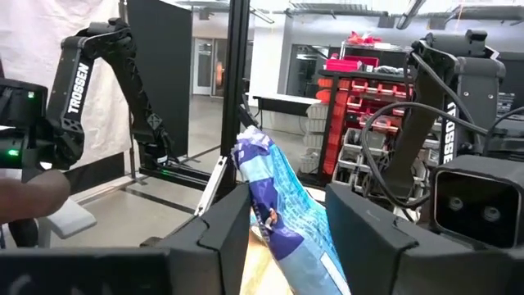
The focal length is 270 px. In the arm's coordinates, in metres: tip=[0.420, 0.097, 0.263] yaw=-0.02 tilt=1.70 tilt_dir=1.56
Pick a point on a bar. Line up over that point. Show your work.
Bar: at (274, 197)
Going straight down, the gripper lands at: (288, 196)
Gap right in the image ≈ -0.006 m
Gap up in the image ≈ -0.002 m
Image right, in the arm's axes = (cos(yaw), sin(yaw)) = (cos(-0.02), sin(-0.02)) = (1.000, -0.020)
Image up, in the arm's axes = (-sin(yaw), cos(yaw)) = (0.020, 1.000)
Move = gap right * image right + gap up * image up = -0.006 * (1.000, -0.020) + (-0.002) * (0.020, 1.000) = (-0.006, -0.002) m
Target = tip + move = (0.420, 0.097) + (-0.006, -0.002) = (0.414, 0.095) m
Distance to move = sqrt((-0.006)^2 + (-0.002)^2) = 0.006 m
Lined up already (within 0.02 m)? 0.006 < 0.02, so yes
